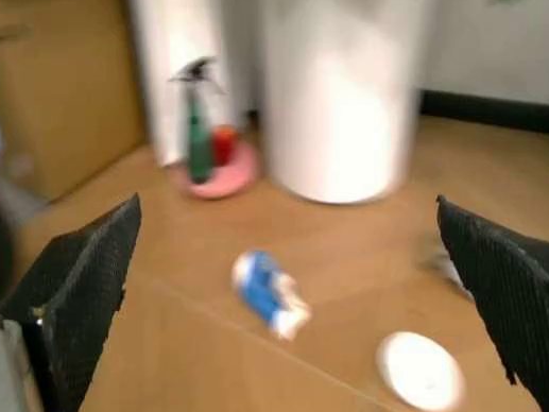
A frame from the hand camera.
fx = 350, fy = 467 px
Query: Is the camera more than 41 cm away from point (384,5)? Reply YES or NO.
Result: YES.
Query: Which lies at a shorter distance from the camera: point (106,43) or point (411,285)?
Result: Point (106,43) and point (411,285) differ in depth, and the closer of them is point (411,285).
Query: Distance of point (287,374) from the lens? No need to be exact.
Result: By my estimate, point (287,374) is 51 cm from the camera.
